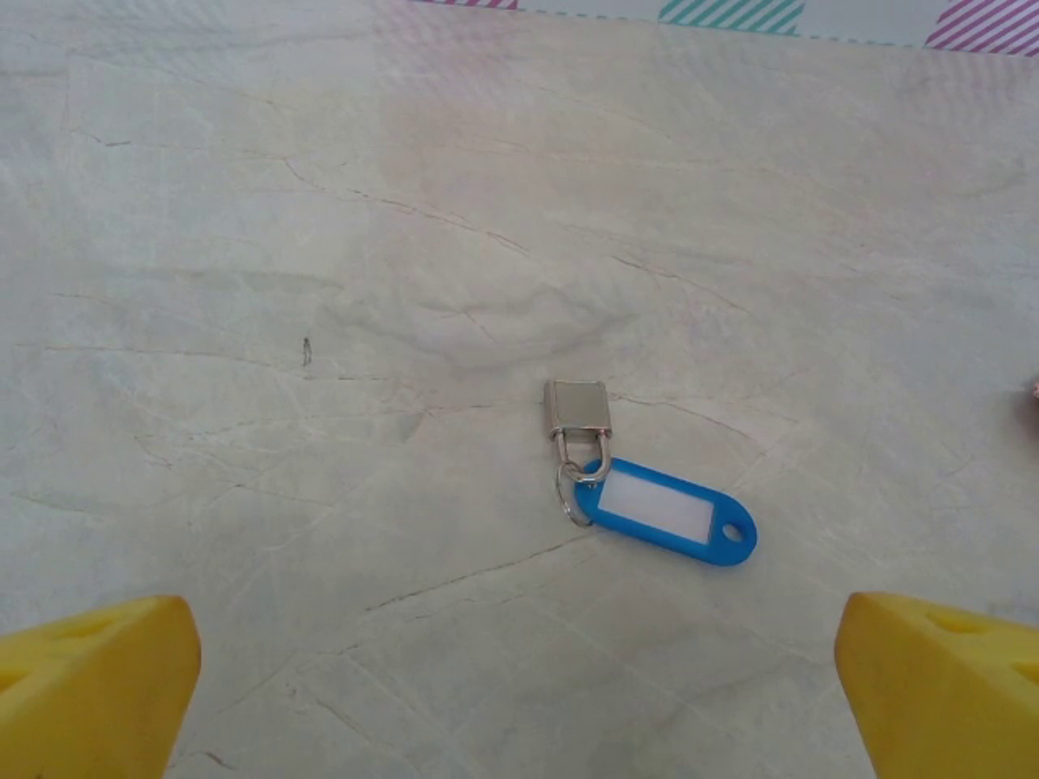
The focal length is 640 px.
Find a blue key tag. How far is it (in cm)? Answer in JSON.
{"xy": [694, 520], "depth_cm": 16.7}
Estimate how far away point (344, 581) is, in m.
0.151
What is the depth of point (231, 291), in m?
0.205
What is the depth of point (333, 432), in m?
0.176
